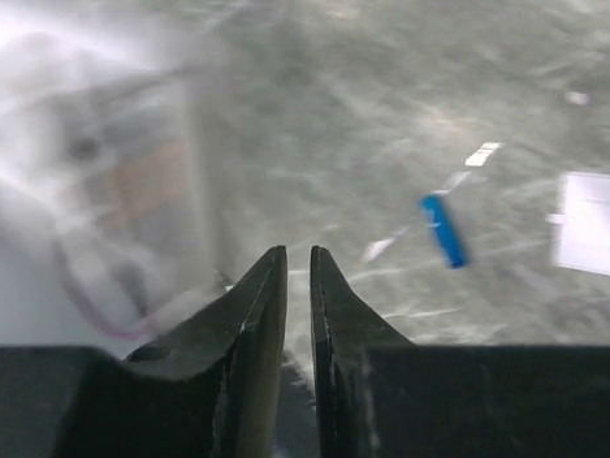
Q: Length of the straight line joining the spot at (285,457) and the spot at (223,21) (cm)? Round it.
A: 33
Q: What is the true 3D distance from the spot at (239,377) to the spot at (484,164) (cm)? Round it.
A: 22
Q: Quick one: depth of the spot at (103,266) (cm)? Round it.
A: 49
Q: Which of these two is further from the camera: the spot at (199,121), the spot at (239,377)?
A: spot at (199,121)
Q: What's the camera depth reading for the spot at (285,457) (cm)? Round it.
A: 41
